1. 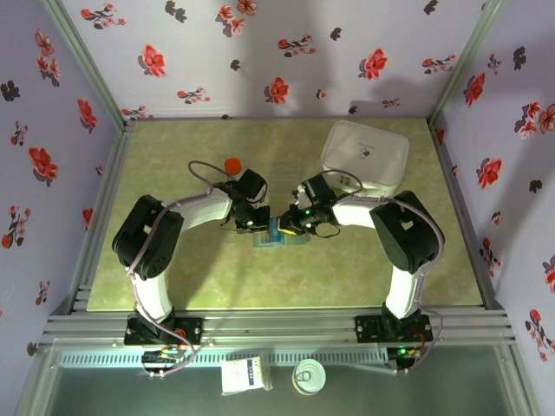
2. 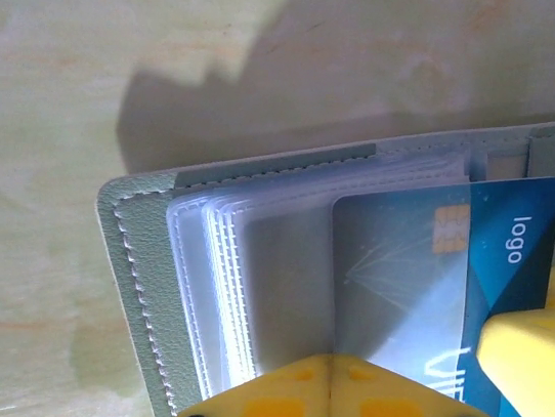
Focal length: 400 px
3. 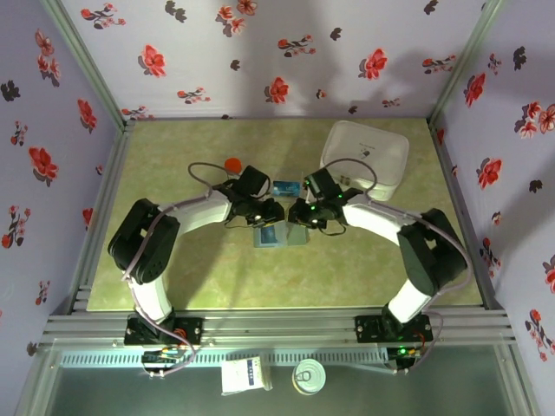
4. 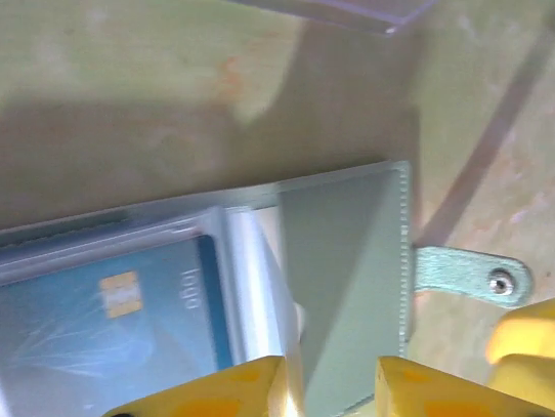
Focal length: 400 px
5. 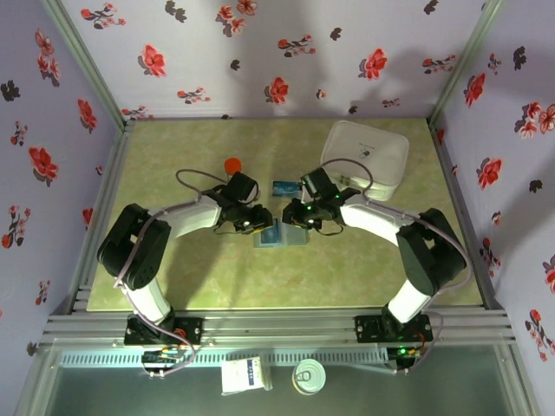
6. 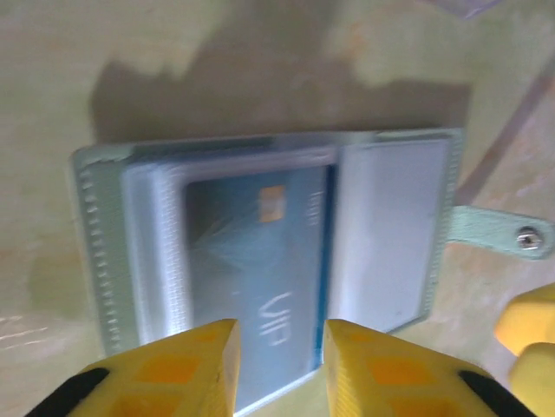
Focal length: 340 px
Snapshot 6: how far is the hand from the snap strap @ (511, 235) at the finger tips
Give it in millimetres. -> About 138 mm
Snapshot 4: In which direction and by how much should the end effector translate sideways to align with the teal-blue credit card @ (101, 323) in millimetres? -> 57 mm to the left
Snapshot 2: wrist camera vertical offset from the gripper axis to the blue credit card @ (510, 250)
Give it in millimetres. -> 21 mm up
